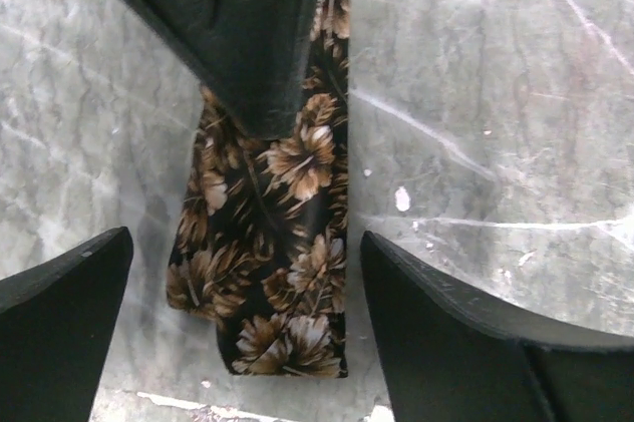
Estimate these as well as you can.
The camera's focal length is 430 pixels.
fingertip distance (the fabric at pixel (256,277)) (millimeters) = 31
